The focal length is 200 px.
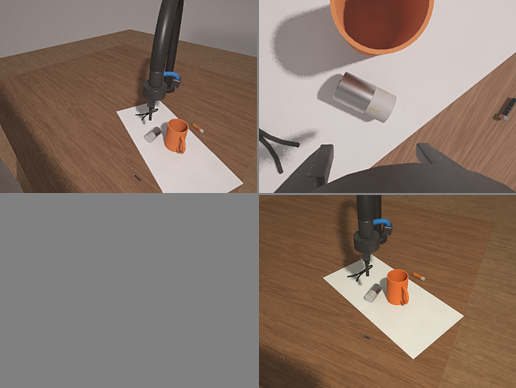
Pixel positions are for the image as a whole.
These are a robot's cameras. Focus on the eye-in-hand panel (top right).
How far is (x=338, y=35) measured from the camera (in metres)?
0.218

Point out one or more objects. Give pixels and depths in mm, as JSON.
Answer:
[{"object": "battery", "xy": [365, 97], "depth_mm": 202}, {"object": "bolt", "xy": [508, 109], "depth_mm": 257}]

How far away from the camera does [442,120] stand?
0.256 metres

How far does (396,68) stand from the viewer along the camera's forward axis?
0.234 m

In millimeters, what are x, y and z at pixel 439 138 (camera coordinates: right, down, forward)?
(62, 52, 260)

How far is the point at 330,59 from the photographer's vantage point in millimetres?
222

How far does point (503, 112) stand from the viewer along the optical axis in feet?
0.849

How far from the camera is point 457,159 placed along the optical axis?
268 mm

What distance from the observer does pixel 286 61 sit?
0.215 metres

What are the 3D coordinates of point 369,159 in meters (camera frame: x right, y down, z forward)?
(-0.023, 0.079, 0.251)

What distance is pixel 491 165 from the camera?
27.6cm
